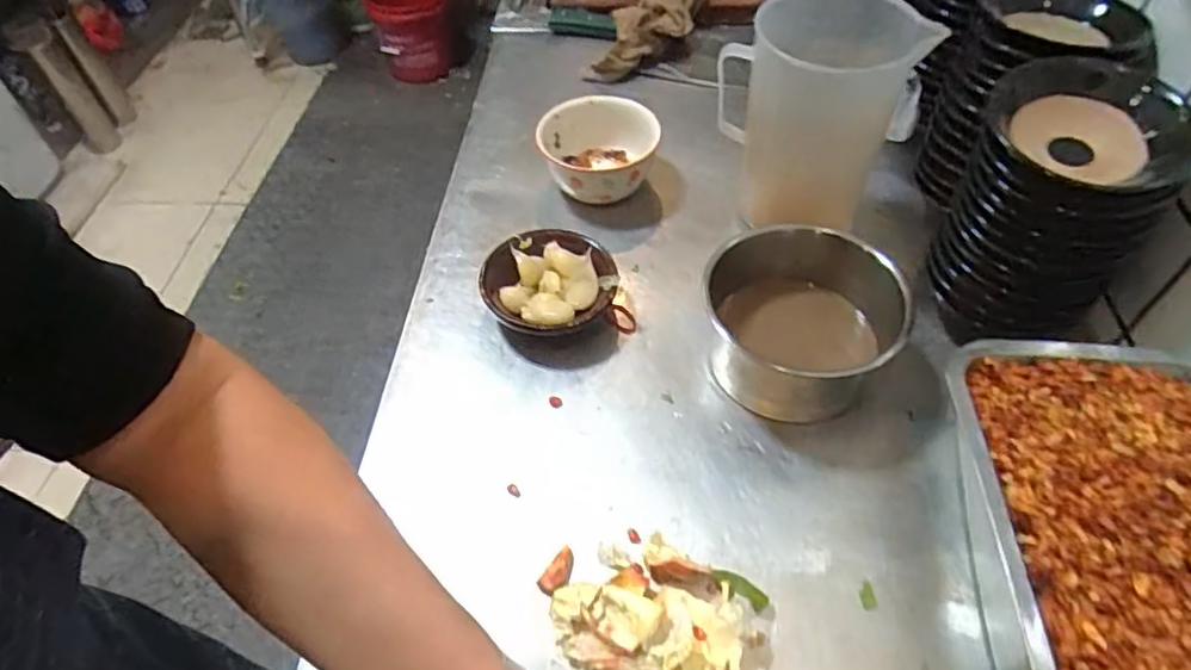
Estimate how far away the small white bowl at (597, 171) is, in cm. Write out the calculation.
Endpoints: (534, 138), (661, 138)
Physical size: about 13.2 cm
Size in the image = 661 - 534 = 127 px
Focal length: about 690 px
Depth = focal length * physical size / size in the image = 690 * 13.2 / 127 = 71.7 cm
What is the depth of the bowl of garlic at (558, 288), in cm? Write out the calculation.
Endpoints: (478, 282), (619, 282)
Physical size: about 12.7 cm
Size in the image = 619 - 478 = 141 px
Depth = focal length * physical size / size in the image = 690 * 12.7 / 141 = 62.1 cm
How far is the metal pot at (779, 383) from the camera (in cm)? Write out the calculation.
Endpoints: (707, 315), (914, 315)
Physical size: about 16.9 cm
Size in the image = 914 - 707 = 207 px
Depth = focal length * physical size / size in the image = 690 * 16.9 / 207 = 56.3 cm
